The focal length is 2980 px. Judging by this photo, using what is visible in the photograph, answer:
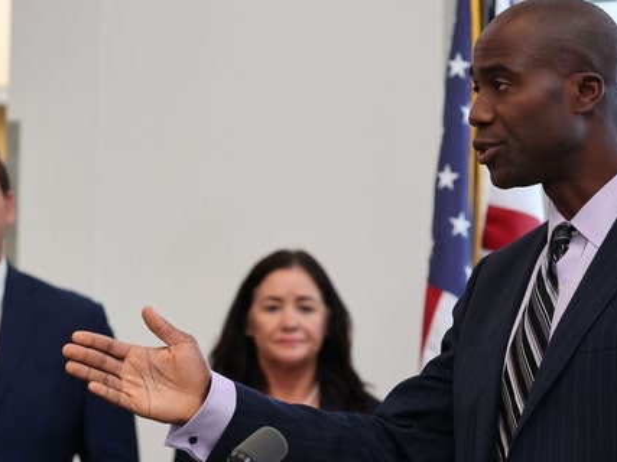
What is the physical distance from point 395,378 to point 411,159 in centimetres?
83

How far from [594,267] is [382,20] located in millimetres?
6847

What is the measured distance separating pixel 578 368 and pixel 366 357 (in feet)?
22.5

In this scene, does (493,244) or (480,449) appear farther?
(493,244)

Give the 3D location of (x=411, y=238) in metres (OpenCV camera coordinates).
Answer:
(0.39, 0.03, 11.25)

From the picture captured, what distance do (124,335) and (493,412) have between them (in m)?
7.26

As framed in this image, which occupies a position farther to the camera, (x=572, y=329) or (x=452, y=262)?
(x=452, y=262)

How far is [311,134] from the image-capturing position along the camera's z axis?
11.5 meters

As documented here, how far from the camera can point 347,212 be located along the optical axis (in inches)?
449

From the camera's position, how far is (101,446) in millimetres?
8120

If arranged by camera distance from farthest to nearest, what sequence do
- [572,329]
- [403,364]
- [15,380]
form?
[403,364]
[15,380]
[572,329]

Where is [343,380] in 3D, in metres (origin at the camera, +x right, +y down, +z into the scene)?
(0.11, 0.46, 9.10)

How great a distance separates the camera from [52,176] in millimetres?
12156

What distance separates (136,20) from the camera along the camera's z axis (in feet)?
39.3

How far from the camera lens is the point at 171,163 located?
38.9ft

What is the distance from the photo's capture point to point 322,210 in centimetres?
1147

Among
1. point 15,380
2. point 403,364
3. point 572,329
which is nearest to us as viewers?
point 572,329

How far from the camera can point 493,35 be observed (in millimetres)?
4778

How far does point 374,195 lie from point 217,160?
76 cm

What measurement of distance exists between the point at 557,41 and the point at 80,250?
7436 mm

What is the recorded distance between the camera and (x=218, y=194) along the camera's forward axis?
11.8m

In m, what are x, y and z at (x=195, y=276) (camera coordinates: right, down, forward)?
(-0.45, 0.18, 11.82)

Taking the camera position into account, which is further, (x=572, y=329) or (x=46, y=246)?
(x=46, y=246)
